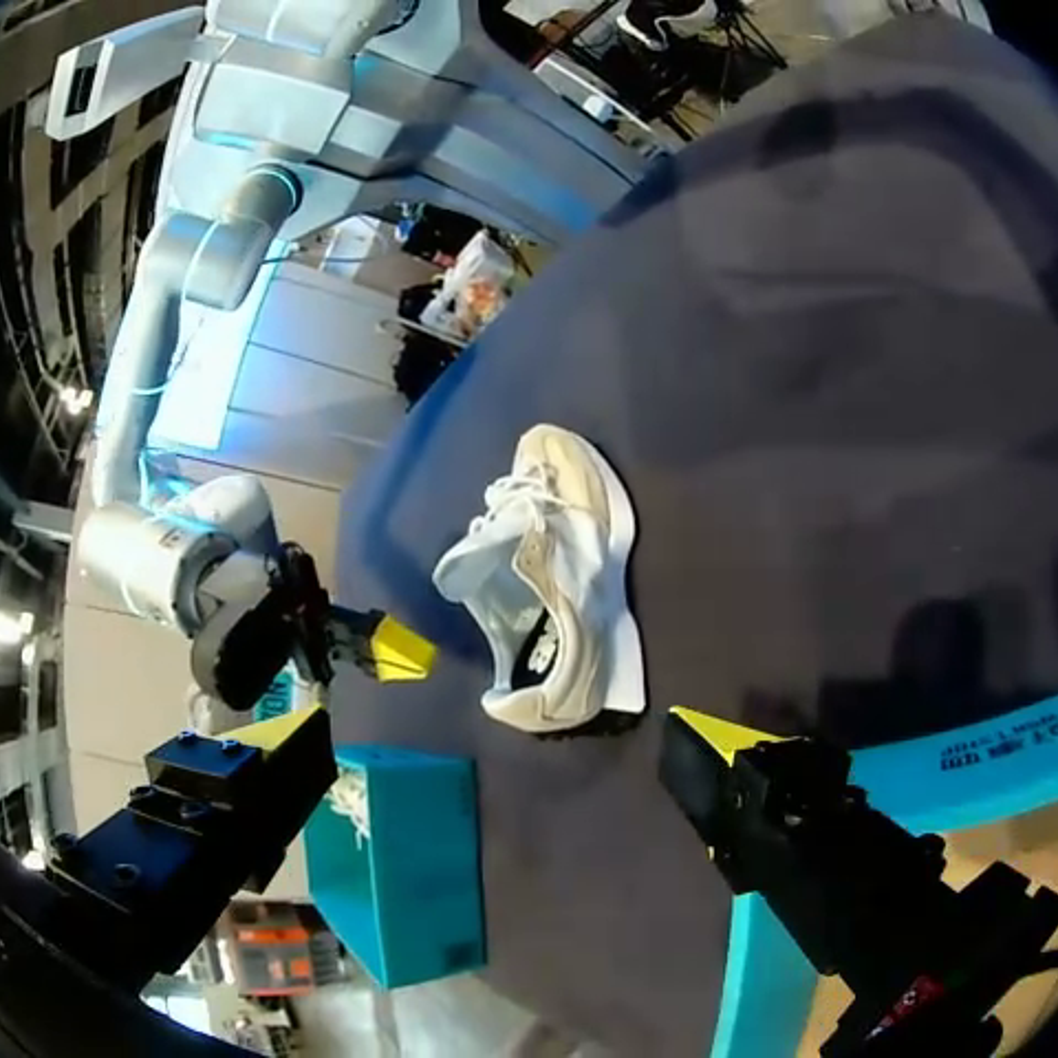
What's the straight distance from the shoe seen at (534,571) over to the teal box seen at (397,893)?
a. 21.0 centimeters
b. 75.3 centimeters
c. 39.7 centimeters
c.
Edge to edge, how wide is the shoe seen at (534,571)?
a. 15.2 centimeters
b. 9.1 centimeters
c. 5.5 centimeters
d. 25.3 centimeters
a.
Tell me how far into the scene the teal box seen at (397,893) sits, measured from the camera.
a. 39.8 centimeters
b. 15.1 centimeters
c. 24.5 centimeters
a.
